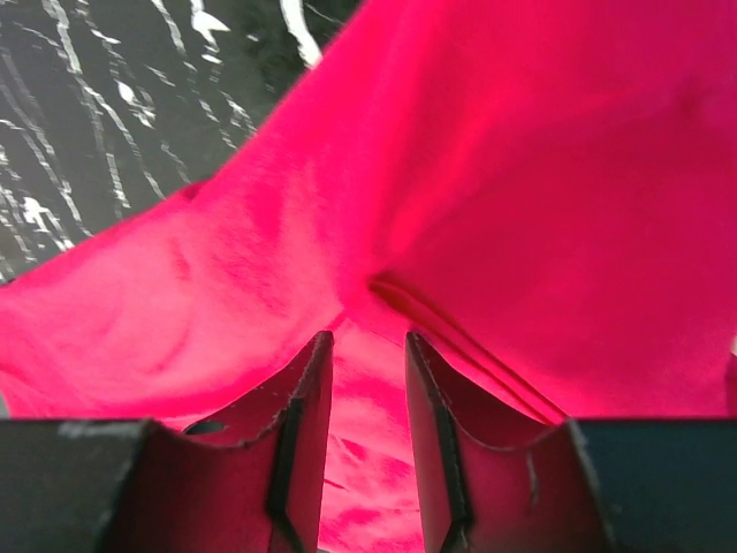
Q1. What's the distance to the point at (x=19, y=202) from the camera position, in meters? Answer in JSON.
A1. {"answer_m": 0.271}

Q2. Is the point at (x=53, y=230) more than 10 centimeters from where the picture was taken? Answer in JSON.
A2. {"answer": true}

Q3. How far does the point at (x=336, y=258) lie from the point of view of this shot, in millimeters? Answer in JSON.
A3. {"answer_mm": 153}

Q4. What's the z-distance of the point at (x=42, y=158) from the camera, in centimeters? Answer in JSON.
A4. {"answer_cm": 23.5}

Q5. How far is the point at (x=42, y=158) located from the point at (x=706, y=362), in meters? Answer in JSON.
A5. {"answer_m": 0.301}

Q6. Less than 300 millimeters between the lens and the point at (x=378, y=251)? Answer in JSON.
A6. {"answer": true}

